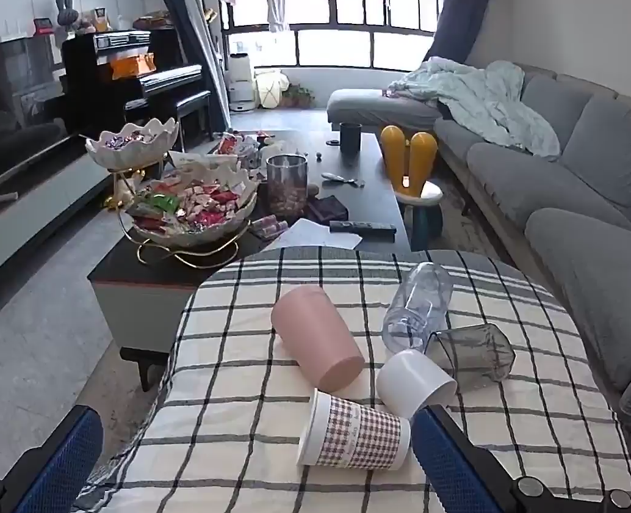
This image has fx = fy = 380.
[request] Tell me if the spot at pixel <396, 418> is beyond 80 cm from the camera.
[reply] No.
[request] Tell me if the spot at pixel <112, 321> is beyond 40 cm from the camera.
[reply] Yes.
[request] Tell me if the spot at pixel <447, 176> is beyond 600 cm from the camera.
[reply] No.
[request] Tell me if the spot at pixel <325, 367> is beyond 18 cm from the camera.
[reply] Yes.
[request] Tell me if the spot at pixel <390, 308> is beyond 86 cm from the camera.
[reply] No.
